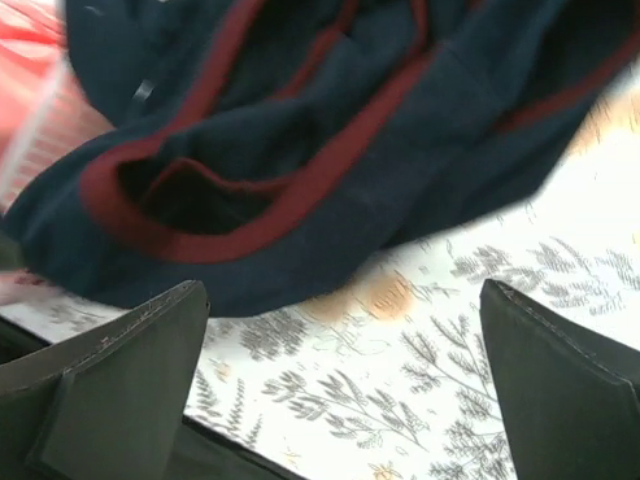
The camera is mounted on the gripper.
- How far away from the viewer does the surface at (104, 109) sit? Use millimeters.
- Looks like 340 millimeters.
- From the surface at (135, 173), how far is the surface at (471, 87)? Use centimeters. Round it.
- It's about 18 centimeters.
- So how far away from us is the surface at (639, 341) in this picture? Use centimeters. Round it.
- That's 23 centimeters.
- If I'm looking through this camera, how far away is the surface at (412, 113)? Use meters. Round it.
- Its depth is about 0.26 meters.
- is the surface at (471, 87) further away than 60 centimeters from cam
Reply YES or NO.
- NO
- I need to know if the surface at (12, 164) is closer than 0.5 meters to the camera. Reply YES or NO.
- YES
